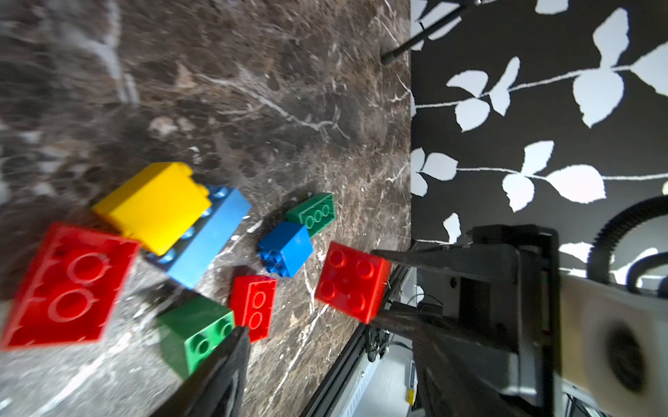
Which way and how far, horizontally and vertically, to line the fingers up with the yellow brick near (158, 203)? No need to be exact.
Left 9 centimetres, up 3 centimetres
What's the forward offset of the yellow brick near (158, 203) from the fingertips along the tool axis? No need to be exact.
About 5 centimetres
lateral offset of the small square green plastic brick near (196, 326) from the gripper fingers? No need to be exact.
Left 8 centimetres
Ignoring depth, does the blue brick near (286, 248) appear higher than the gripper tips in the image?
Yes
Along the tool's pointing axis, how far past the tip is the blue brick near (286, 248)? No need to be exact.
About 11 centimetres
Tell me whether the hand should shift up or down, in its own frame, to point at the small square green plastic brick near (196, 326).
Down
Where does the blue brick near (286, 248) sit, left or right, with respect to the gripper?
Left
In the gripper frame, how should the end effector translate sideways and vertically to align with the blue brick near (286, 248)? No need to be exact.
Left 4 centimetres, down 4 centimetres
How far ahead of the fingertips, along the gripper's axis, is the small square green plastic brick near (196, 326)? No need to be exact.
About 4 centimetres
